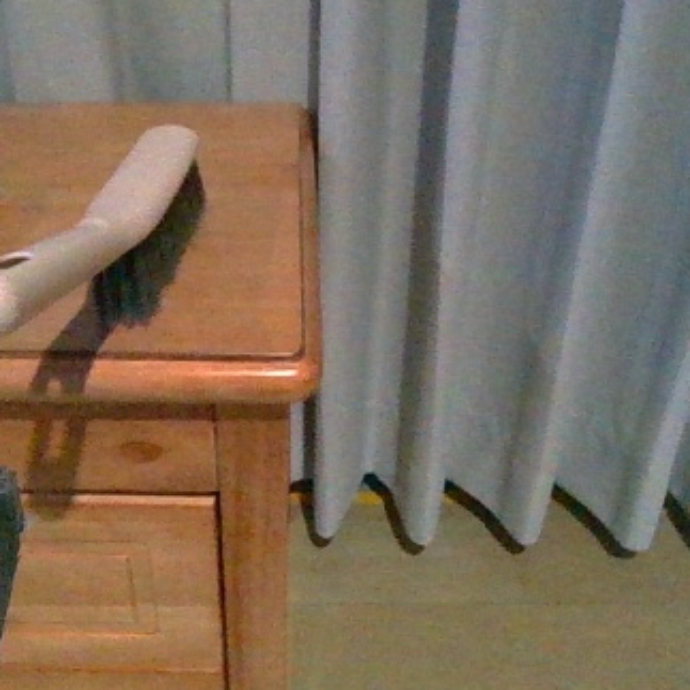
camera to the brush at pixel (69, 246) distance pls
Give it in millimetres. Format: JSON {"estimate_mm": 363}
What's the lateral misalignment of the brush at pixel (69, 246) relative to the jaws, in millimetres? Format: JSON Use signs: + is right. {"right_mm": -103}
